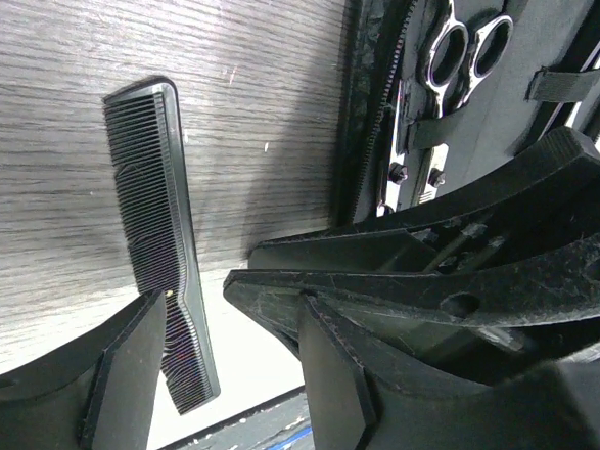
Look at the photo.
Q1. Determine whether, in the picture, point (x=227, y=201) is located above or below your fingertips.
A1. above

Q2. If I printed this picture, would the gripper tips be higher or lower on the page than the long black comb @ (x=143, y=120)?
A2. lower

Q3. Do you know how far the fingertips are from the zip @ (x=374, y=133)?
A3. approx. 8.3 centimetres

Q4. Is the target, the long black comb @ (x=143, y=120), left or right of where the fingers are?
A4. left

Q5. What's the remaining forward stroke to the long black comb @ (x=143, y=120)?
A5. approx. 2.3 centimetres

